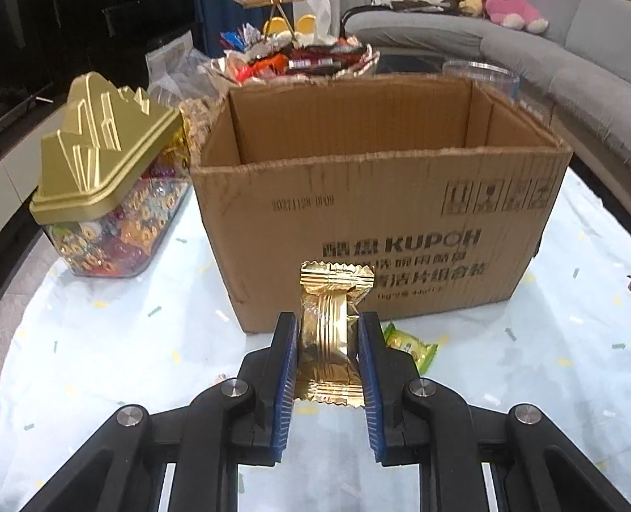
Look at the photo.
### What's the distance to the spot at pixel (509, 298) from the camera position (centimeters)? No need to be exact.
I'd say 27 centimeters.

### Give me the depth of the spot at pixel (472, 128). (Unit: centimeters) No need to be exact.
I'd say 30 centimeters.

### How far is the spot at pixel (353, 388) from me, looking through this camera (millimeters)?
About 107 millimeters.

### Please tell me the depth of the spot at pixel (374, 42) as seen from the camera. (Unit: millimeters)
That's 1594 millimeters.

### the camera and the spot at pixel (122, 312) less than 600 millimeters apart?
yes

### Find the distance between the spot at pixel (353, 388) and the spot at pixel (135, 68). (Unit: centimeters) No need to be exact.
That's roughly 206 centimeters.

